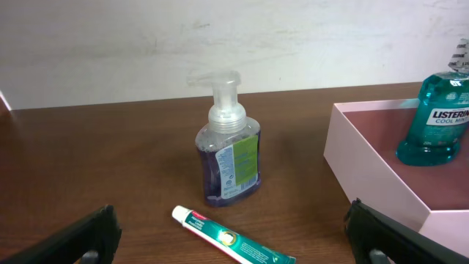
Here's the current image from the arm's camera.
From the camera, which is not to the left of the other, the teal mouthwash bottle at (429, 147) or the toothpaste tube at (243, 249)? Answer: the teal mouthwash bottle
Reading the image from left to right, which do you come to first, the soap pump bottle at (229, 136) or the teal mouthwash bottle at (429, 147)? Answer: the soap pump bottle
